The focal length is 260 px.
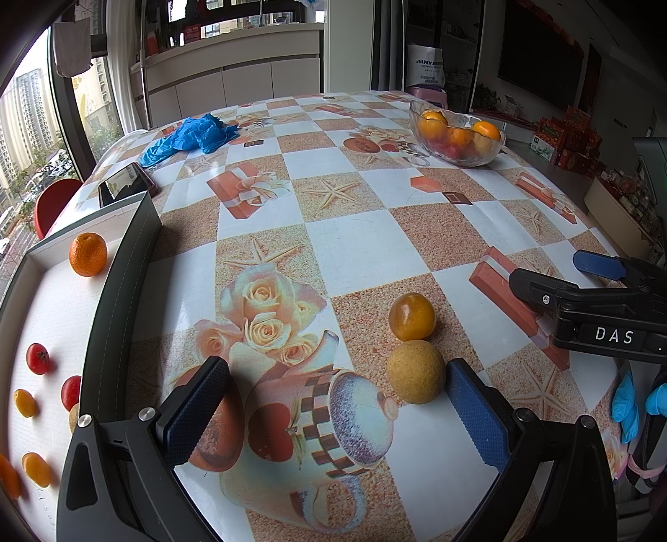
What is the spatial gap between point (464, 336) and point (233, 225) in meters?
0.169

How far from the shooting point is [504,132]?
76.94 inches

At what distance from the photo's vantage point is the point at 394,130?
0.334 meters

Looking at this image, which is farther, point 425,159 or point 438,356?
point 425,159

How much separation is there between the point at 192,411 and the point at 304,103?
55.2cm

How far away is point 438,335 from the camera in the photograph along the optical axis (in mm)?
123

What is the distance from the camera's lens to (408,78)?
1.252 meters

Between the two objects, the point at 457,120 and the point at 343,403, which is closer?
the point at 343,403

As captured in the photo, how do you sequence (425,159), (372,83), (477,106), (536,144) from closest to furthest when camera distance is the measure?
1. (425,159)
2. (372,83)
3. (477,106)
4. (536,144)

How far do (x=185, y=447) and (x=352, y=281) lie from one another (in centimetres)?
11.7

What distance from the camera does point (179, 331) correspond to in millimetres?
122

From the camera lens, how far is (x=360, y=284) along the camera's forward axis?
5.70 inches

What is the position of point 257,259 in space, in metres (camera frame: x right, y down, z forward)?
(-0.048, -0.007, 0.157)

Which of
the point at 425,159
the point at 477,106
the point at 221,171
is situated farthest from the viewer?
the point at 477,106

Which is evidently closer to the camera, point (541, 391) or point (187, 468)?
point (187, 468)

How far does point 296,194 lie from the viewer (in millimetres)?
207

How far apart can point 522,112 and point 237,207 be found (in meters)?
3.337

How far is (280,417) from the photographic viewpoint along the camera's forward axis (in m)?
0.097

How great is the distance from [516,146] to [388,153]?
2854 mm

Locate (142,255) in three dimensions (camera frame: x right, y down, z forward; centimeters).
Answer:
(-13.6, -1.3, 14.8)

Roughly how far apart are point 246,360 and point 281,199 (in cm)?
13.3

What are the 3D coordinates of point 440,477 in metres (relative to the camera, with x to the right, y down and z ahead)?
(0.046, 0.086, 0.076)

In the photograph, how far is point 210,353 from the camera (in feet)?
0.378
